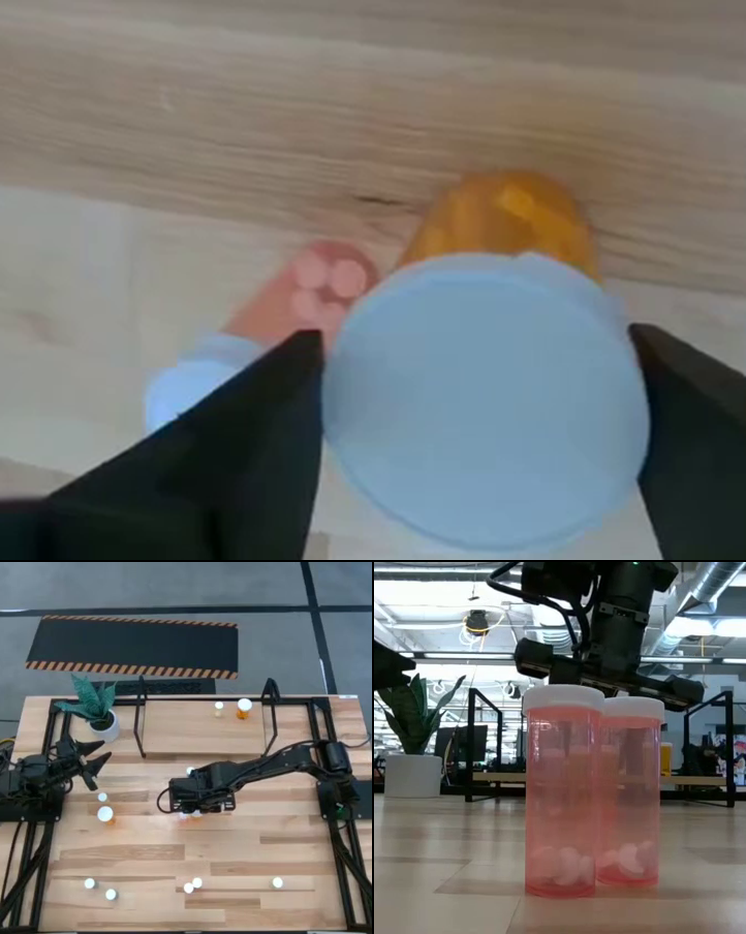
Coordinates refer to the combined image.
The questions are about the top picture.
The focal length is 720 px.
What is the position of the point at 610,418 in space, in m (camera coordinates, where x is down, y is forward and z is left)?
(0.018, 0.095, -0.032)

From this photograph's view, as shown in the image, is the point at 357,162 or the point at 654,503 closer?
the point at 654,503

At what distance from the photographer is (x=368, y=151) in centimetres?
15.5

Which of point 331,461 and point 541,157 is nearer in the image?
point 541,157

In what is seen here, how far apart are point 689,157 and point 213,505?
11.7 centimetres

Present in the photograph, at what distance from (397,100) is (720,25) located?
0.064 metres

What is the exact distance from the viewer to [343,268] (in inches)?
6.47

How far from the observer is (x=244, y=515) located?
71mm

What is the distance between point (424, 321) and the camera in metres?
0.097

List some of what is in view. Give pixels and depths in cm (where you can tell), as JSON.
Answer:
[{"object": "white cap", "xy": [485, 402], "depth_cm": 9.8}, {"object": "pink bottle", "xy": [262, 335]}]

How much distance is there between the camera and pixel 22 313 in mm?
197

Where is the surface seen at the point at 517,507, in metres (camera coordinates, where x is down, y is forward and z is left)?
(0.032, 0.103, -0.020)

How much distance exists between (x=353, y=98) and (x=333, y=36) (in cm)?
1.3

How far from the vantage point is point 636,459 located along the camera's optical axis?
0.091 meters

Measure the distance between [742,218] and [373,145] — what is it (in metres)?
0.078

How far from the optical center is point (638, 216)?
14.7 cm

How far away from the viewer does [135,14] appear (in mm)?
155

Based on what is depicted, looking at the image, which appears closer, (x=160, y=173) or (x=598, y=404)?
(x=598, y=404)
